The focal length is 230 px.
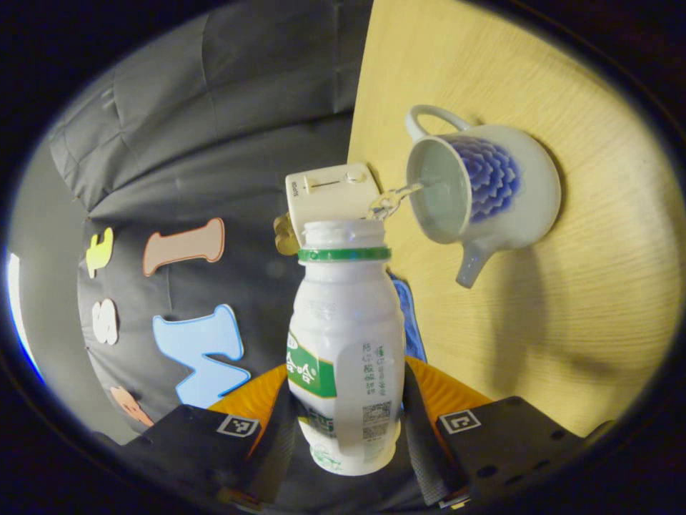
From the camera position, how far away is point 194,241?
1.824ft

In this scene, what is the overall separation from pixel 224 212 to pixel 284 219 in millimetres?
264

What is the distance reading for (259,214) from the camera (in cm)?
57.9

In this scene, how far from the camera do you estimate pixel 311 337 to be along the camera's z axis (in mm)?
87

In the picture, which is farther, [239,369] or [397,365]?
[239,369]

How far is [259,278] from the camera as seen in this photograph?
53.1 cm

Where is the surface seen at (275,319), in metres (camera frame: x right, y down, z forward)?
(-0.160, 0.165, 0.504)

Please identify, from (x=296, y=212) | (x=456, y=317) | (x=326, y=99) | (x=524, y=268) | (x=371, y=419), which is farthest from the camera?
(x=326, y=99)

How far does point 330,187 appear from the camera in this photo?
0.362m

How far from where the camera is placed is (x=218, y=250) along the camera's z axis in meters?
0.550

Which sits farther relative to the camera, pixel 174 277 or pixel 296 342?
pixel 174 277

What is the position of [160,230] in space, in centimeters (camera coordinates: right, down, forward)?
(-59.4, -10.2, 56.5)

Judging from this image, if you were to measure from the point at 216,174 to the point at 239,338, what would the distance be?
56.6 centimetres

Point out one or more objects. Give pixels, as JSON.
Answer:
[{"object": "teapot", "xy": [494, 193]}, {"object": "white water bottle", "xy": [347, 335]}]

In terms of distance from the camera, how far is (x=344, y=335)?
3.28 inches

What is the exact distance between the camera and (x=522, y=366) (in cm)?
14.1

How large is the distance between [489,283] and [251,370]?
1.780 ft

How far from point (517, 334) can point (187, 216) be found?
31.55 inches
